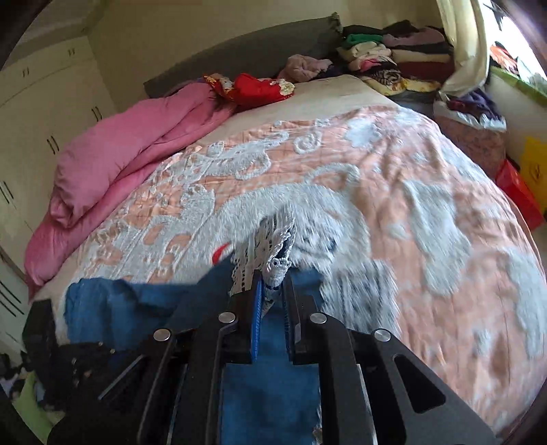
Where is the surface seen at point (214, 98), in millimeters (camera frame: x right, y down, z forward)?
(-321, -722, 1012)

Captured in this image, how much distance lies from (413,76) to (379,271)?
1.589 metres

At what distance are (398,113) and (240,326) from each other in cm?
65.2

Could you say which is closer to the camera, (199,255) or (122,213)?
(199,255)

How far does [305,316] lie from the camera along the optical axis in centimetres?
7.9

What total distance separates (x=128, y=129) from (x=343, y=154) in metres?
0.652

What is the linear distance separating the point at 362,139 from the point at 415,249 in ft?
0.993

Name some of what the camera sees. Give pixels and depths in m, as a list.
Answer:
- pink quilt (119,164): 0.514 m

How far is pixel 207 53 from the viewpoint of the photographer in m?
1.487

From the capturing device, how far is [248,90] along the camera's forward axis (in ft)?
2.815

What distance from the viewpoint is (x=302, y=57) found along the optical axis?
1.227 metres

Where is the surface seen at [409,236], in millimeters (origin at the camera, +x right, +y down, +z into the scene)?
(158, 12, 203)

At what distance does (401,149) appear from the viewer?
12.87 inches

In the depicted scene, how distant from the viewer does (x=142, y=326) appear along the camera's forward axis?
0.211m

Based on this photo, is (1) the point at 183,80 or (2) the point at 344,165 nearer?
(2) the point at 344,165

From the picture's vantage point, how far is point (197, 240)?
31.3cm

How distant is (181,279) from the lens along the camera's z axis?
26.7 centimetres
